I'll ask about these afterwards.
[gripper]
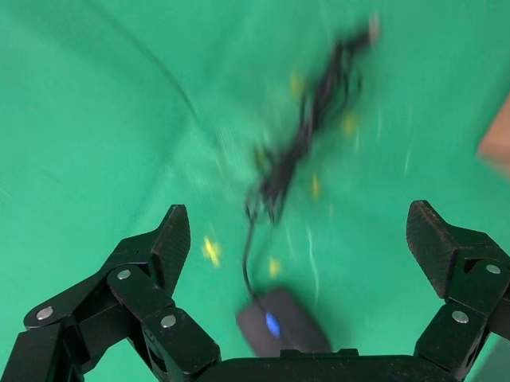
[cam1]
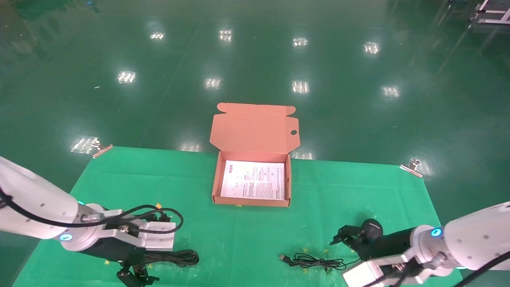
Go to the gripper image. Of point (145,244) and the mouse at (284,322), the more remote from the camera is the mouse at (284,322).
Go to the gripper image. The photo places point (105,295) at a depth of 101 millimetres.
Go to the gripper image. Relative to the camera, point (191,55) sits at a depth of 248 millimetres.
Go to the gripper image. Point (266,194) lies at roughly 289 millimetres from the camera.
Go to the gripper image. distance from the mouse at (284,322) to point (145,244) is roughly 232 millimetres
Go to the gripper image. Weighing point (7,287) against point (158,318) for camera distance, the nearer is point (158,318).
